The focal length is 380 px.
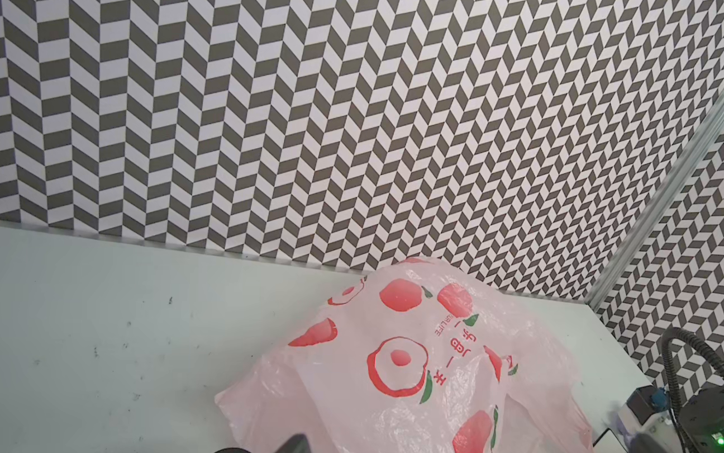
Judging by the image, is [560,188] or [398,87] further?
[560,188]

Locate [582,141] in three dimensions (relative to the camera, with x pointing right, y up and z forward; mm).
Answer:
(428, 156, 651)

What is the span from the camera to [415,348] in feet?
1.148

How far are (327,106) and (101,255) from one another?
0.340 meters

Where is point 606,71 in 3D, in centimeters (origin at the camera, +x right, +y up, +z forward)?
(43.0, 25.9, 58.3)

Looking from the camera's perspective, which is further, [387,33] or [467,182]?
[467,182]

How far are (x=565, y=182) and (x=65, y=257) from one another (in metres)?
0.783

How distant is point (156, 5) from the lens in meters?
0.505

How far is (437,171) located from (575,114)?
0.905 feet

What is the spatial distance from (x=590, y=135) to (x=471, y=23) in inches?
12.47

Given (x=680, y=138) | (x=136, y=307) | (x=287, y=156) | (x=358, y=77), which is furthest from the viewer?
(x=680, y=138)

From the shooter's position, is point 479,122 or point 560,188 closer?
point 479,122

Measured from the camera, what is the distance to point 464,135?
2.046ft

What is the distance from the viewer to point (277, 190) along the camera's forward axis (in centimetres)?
63.6

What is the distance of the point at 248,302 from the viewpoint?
1.884 feet

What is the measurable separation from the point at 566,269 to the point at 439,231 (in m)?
0.366

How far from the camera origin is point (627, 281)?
803 millimetres

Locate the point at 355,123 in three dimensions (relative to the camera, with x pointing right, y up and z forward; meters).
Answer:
(-0.002, 0.145, 0.597)

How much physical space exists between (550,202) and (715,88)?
0.399 meters

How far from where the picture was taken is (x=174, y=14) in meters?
0.510

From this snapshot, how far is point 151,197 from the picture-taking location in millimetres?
616

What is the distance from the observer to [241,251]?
2.212ft

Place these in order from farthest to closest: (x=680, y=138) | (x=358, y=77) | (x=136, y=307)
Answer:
(x=680, y=138), (x=358, y=77), (x=136, y=307)
